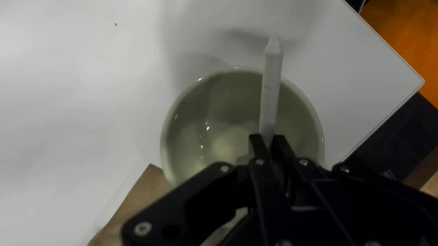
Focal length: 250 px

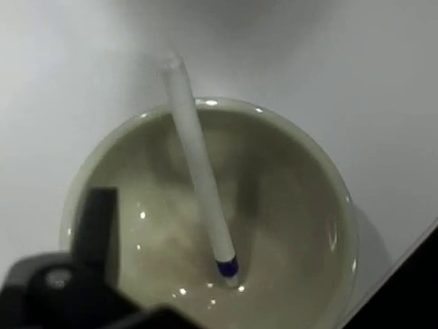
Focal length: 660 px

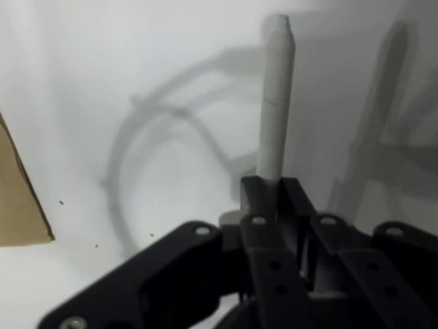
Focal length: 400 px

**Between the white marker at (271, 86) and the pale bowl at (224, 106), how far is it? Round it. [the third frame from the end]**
9 cm

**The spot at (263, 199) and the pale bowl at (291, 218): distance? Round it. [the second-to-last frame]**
2 cm

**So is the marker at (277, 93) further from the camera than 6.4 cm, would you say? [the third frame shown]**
Yes

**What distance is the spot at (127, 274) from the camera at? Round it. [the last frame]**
10 cm

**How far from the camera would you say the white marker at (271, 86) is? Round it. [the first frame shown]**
15 cm

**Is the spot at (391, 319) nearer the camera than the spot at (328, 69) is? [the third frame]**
Yes

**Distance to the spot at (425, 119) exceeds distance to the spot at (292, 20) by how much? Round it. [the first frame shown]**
72 cm

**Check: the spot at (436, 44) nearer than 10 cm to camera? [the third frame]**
No

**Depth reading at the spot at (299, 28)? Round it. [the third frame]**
21 cm

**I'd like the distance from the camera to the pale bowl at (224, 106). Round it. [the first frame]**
23 cm

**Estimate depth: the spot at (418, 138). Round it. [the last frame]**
23 cm

